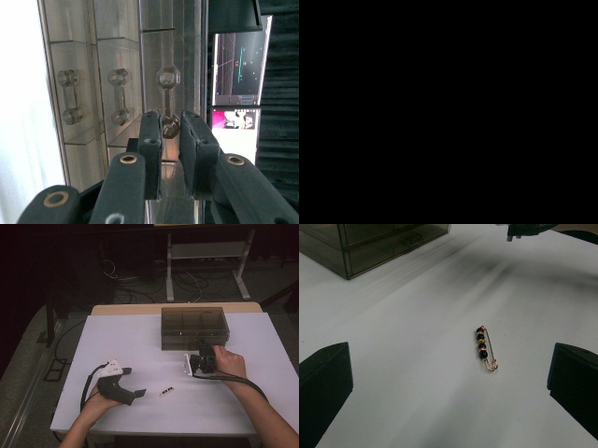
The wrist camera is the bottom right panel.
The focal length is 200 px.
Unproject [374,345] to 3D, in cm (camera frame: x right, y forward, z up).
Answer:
(-6.8, 18.0, -0.9)

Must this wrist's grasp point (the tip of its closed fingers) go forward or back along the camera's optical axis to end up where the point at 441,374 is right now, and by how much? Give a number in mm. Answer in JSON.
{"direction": "forward", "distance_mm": 62}

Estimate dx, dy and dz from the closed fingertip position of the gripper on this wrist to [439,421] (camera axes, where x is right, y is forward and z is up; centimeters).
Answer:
(-0.7, 3.5, -5.6)

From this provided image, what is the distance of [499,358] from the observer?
203 millimetres

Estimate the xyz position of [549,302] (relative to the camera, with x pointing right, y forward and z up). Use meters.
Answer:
(0.136, 0.287, 0.047)

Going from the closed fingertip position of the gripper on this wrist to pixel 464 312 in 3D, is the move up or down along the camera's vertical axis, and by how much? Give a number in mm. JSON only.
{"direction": "up", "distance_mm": 35}

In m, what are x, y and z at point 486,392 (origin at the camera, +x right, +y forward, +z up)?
(0.031, 0.174, -0.048)

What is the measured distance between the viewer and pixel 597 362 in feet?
0.244

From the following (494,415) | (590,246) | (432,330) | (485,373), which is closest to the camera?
(494,415)

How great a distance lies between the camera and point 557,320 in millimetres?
263

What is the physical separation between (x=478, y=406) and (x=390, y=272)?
0.196 metres

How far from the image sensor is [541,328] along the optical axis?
24.6 cm

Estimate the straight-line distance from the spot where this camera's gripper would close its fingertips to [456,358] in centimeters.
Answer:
7.8

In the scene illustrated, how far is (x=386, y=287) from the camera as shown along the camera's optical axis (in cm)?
23.8

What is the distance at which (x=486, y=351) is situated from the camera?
0.637 ft

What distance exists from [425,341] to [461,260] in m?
0.178

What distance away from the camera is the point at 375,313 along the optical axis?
207 mm

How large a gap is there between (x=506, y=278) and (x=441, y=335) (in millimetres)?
162

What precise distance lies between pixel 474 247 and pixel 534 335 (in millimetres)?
201

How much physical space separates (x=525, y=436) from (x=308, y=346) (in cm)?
19.1

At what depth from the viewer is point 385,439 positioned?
0.438 feet

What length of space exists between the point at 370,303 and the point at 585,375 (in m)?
0.199

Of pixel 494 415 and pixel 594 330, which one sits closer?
pixel 494 415

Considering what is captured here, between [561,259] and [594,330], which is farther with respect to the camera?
[561,259]

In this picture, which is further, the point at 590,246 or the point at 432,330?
the point at 590,246

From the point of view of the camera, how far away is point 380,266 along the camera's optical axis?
264mm

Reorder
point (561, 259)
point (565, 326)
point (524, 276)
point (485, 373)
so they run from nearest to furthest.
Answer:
point (485, 373), point (565, 326), point (524, 276), point (561, 259)
